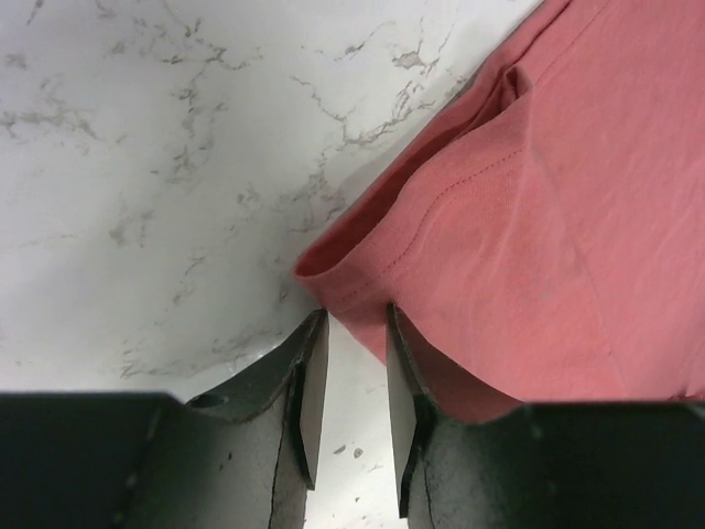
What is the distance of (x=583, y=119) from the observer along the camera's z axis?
20.4cm

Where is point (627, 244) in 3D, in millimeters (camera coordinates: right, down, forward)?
(170, -14, 272)

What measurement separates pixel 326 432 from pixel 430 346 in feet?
0.284

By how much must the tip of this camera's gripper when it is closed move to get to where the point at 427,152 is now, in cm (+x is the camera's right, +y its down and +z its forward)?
(2.6, -5.9, 0.5)

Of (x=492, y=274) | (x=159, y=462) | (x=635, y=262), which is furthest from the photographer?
(x=635, y=262)

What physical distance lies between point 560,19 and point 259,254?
15.3 cm

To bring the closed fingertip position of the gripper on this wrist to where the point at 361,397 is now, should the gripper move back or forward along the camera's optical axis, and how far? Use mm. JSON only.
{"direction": "forward", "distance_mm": 28}

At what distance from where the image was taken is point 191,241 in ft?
0.391

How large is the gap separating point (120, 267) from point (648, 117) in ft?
0.888

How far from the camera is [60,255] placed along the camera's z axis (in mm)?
102

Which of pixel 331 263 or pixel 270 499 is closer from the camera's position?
pixel 270 499

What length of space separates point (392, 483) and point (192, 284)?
14.6cm

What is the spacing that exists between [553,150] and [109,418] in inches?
8.20

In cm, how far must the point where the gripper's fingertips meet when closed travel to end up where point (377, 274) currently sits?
1.8

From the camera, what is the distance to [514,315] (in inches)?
8.53

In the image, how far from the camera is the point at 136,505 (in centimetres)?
3.1

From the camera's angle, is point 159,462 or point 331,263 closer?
point 159,462

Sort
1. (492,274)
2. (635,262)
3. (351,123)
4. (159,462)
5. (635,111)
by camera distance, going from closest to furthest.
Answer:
1. (159,462)
2. (351,123)
3. (492,274)
4. (635,111)
5. (635,262)

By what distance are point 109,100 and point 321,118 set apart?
0.183ft

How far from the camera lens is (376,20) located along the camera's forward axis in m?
0.130

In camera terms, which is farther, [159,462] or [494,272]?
[494,272]

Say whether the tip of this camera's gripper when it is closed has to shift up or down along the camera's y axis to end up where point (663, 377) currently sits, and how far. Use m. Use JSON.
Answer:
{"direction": "down", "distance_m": 0.086}

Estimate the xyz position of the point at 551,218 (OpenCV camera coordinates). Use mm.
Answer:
(93, -23, 209)

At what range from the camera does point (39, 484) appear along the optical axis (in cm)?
3.0

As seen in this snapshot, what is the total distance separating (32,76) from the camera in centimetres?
9.0

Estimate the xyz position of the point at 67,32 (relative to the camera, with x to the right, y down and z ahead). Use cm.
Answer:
(-6.2, -5.0, 9.1)

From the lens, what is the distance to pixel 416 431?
7.1 cm
